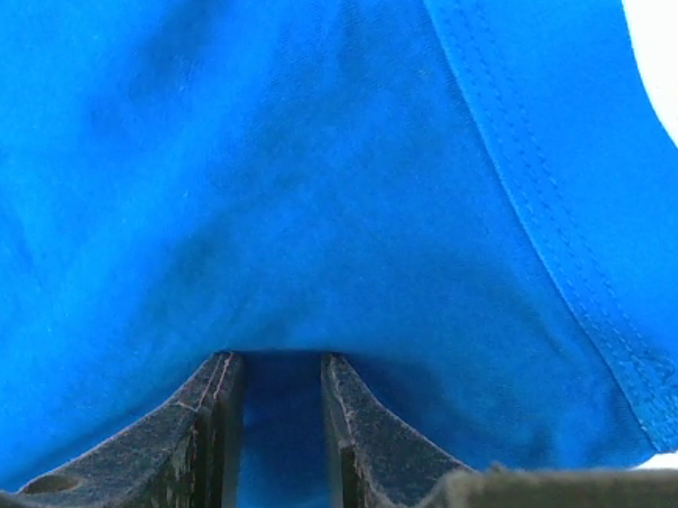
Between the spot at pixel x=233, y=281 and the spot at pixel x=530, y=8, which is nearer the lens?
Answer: the spot at pixel x=530, y=8
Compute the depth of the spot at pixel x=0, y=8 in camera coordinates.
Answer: about 5.7 inches
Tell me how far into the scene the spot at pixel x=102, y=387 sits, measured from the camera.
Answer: about 6.2 inches
